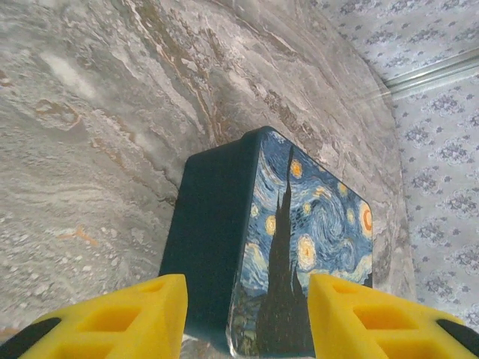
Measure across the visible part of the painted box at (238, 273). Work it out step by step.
Real size ≈ 14.2 cm
Edges: (191, 333), (323, 168)
Apparent size = sqrt((323 - 191)^2 + (333 - 168)^2) = 211 px
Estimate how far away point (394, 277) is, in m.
0.524
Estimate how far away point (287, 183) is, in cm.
18.5
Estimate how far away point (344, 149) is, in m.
0.445
